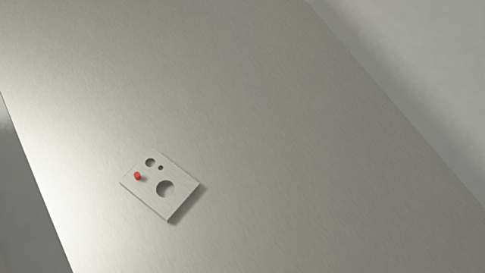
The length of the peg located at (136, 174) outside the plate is 0.016 m.
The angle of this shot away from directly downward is 27°.
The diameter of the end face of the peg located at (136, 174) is 0.012 m.
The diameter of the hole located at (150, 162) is 0.020 m.
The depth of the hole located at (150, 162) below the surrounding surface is 0.013 m.
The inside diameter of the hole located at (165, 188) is 0.035 m.
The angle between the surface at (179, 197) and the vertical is 90°.
